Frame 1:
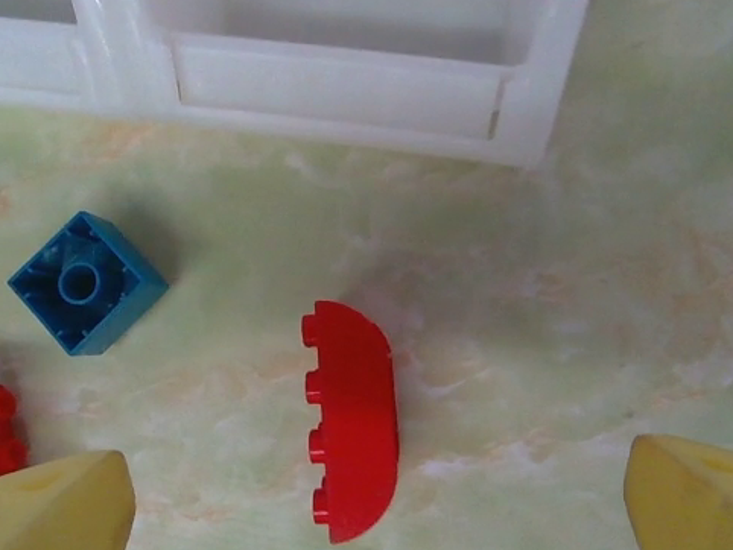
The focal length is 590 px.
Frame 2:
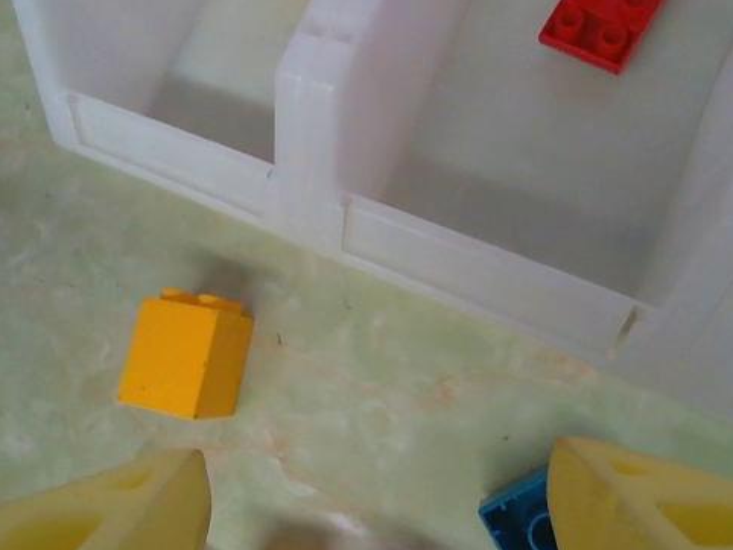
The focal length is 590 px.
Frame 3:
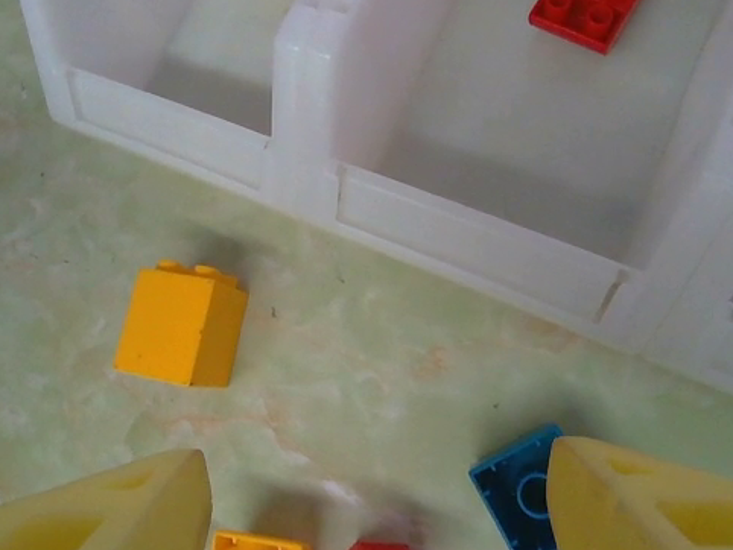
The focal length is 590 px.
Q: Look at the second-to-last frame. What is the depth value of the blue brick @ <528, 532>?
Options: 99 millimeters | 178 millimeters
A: 178 millimeters
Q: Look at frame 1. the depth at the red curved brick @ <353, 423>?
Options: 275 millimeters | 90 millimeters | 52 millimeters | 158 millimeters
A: 158 millimeters
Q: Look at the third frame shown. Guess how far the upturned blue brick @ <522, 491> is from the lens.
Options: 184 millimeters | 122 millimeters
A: 184 millimeters
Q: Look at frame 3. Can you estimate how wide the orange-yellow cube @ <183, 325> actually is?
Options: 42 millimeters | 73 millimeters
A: 42 millimeters
